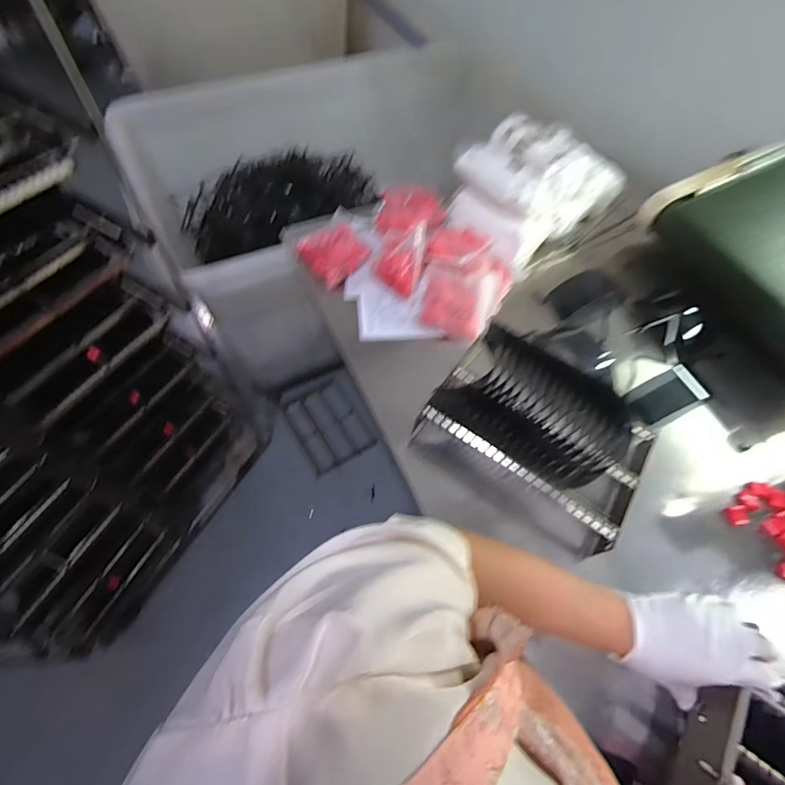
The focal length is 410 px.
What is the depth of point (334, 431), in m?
1.446
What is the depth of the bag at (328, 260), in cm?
79.3
